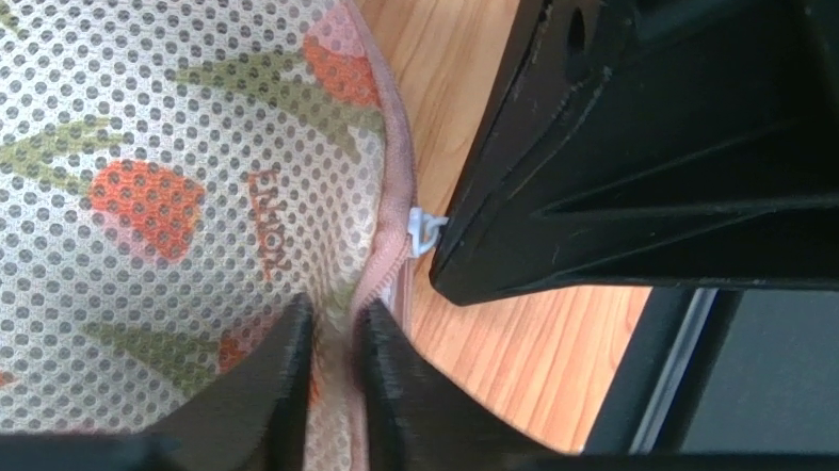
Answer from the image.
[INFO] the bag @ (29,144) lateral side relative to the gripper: Left.
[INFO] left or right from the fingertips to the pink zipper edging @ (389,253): Right.
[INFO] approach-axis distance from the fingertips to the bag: 1.1 centimeters.
